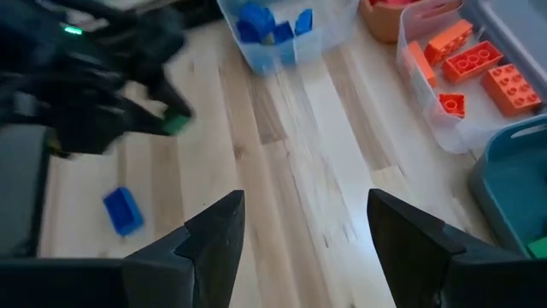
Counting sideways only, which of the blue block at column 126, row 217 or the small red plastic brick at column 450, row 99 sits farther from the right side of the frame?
The blue block
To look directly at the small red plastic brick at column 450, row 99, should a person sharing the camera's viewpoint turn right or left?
Right
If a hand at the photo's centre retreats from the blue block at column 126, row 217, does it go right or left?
Right
